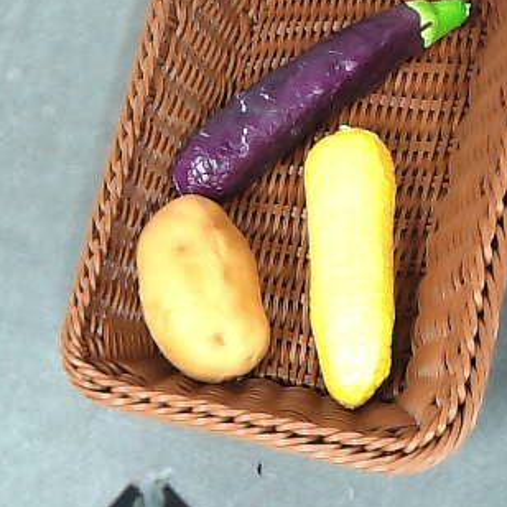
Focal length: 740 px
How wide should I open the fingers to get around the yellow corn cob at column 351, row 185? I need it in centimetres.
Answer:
Just about 3.7 cm.
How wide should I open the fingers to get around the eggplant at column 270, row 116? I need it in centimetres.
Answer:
Just about 3.2 cm.
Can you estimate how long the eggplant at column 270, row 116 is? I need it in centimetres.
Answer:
That's around 15.2 cm.
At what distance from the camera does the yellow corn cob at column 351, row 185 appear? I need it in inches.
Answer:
13.4 in from the camera.
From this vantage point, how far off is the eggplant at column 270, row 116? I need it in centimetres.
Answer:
36.1 cm or so.
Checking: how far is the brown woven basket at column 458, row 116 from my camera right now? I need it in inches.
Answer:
The depth is 14.8 in.
